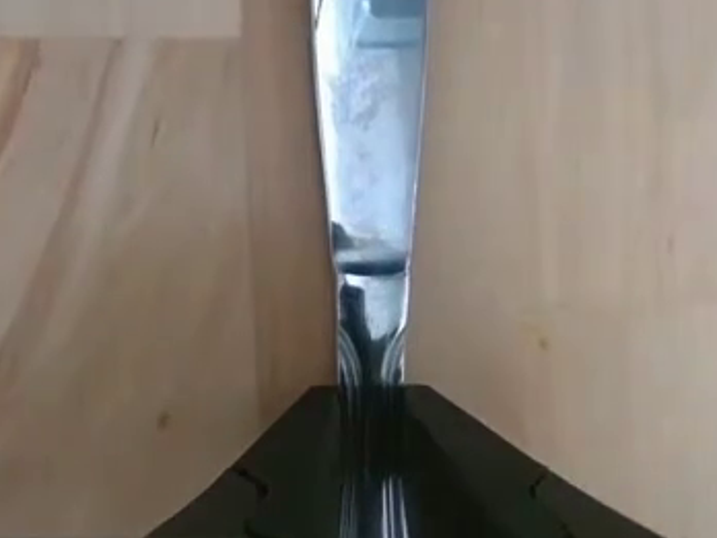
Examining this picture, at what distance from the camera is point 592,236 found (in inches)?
4.46

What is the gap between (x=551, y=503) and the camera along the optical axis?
0.220ft

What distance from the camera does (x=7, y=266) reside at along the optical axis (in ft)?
0.30

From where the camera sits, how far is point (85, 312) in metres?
0.09

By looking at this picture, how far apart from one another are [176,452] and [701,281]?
0.09m

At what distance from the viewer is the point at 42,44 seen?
95mm

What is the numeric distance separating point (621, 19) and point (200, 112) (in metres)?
0.07

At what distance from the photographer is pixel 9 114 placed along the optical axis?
0.307 ft

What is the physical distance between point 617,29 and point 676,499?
0.08m

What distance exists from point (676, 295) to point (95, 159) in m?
0.10

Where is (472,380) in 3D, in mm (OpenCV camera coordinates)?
(18, 18, 108)

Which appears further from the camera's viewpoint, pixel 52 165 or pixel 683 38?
pixel 683 38

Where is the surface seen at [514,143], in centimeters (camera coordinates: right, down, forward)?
(2.5, -2.0, 11.0)

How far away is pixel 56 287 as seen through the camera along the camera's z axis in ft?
0.31

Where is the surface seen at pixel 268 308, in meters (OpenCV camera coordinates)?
(-0.014, 0.006, 0.099)

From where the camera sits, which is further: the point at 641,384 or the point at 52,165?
the point at 641,384

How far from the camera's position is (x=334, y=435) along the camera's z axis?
0.08 meters

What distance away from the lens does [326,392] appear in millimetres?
98

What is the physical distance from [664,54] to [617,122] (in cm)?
1.5

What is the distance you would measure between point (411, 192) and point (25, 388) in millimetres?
64
